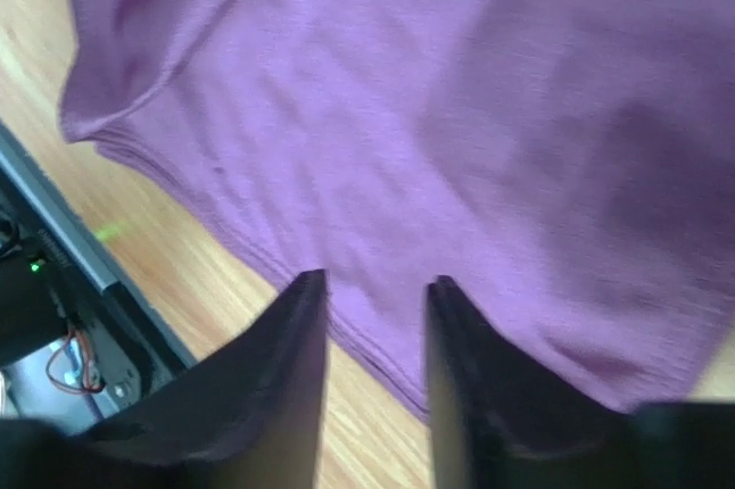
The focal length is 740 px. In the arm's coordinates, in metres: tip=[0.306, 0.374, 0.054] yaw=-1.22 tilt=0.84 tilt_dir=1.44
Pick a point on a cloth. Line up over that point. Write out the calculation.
Cloth: at (488, 30)
Going straight down, the gripper lands at: (485, 217)
Error right in the picture ~ -0.001 m
Error up in the picture ~ 0.045 m
Picture right, in the arm's axes = (cos(yaw), sin(yaw)) = (cos(-1.22), sin(-1.22)) = (0.344, -0.939)
Picture up, in the arm's axes = (-sin(yaw), cos(yaw)) = (0.939, 0.344)
Move = error right * picture right + error up * picture up = -0.001 * (0.344, -0.939) + 0.045 * (0.939, 0.344) = (0.042, 0.016) m
Goal = tip + move = (0.306, 0.374) + (0.042, 0.016) = (0.348, 0.390) m
Length of the move = sqrt(0.042**2 + 0.016**2) = 0.045 m
Already lined up (within 0.02 m)? 0.045 >= 0.02, so no
